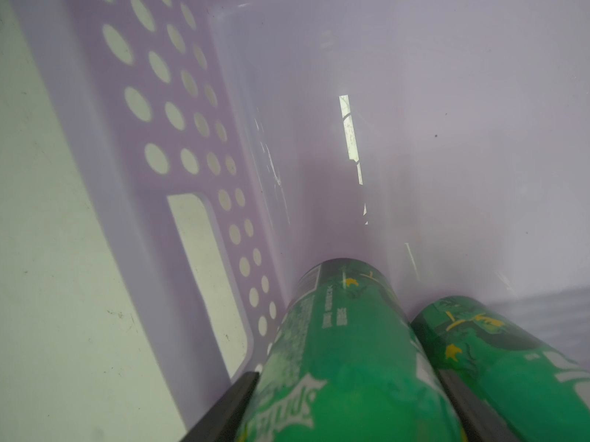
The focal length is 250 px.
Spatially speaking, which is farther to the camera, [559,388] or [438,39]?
[438,39]

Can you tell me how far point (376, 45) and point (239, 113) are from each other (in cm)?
8.0

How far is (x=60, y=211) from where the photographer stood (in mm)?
174

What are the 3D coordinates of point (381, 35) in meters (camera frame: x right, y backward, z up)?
(0.046, -0.128, 0.090)

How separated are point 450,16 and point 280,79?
9.3 centimetres

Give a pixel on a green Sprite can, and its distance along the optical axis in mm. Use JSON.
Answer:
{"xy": [344, 325], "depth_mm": 76}

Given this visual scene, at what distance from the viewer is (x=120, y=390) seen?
0.194m

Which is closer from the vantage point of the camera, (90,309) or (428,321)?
(428,321)

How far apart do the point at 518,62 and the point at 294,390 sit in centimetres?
17.9

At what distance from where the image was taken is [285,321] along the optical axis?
103 mm

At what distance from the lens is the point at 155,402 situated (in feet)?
0.631

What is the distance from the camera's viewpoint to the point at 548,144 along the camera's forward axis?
12.3 centimetres

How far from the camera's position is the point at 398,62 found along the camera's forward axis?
129 millimetres

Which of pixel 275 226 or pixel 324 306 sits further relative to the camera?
pixel 275 226

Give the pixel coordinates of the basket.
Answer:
(175, 115)

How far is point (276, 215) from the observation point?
15.2 centimetres

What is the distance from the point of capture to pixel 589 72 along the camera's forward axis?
0.376ft

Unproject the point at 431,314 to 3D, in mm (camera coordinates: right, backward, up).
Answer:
(85, -141, -54)

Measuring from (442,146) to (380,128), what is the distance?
0.037 m
